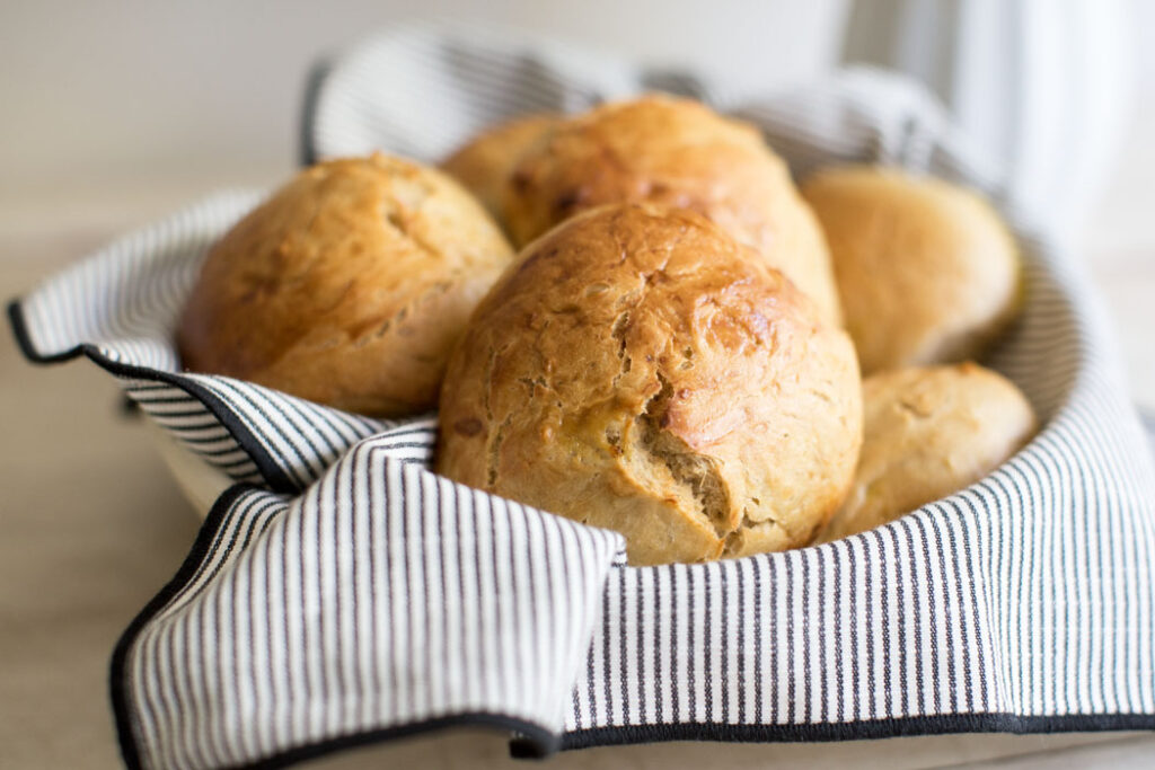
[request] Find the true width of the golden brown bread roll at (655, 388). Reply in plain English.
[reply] 8.8 centimeters, roughly.
